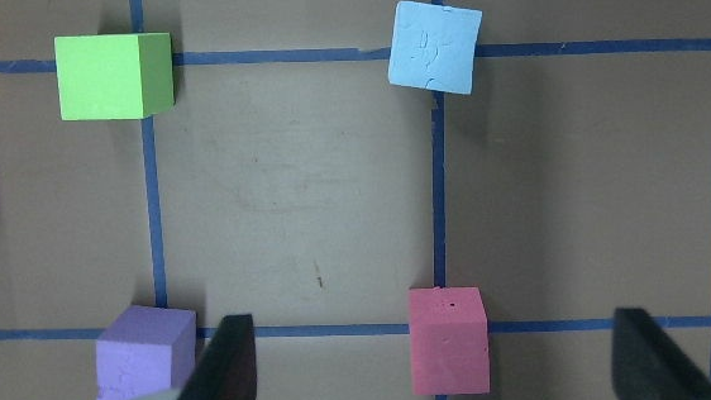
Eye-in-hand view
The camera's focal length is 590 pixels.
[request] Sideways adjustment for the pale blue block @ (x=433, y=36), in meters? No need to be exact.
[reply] 0.02 meters right
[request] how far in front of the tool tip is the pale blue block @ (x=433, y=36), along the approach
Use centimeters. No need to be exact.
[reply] approximately 26 centimeters
